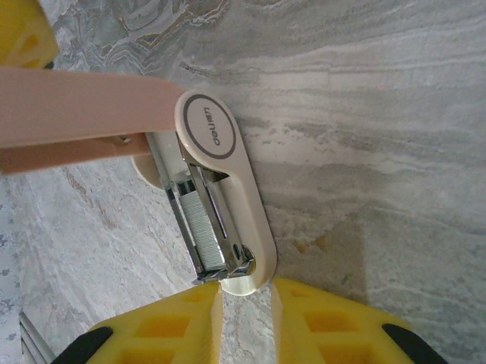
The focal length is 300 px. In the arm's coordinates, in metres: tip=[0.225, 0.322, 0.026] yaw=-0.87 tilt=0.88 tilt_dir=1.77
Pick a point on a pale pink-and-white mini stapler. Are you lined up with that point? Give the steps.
Pale pink-and-white mini stapler: at (228, 182)
Where the gripper would land if it went straight down: (254, 291)
Gap right in the image: about -0.007 m
Gap up in the image: about 0.036 m
Image right, in the arm's axes = (cos(yaw), sin(yaw)) = (cos(-0.87), sin(-0.87)) = (0.645, -0.764)
Image up, in the arm's axes = (-sin(yaw), cos(yaw)) = (0.764, 0.645)
Move = gap right * image right + gap up * image up = -0.007 * (0.645, -0.764) + 0.036 * (0.764, 0.645) = (0.023, 0.029) m
Goal = tip + move = (0.225, 0.322) + (0.023, 0.029) = (0.248, 0.351) m
Length of the move = sqrt(0.023^2 + 0.029^2) = 0.037 m
Lined up (within 0.02 m)? 0.037 >= 0.02, so no
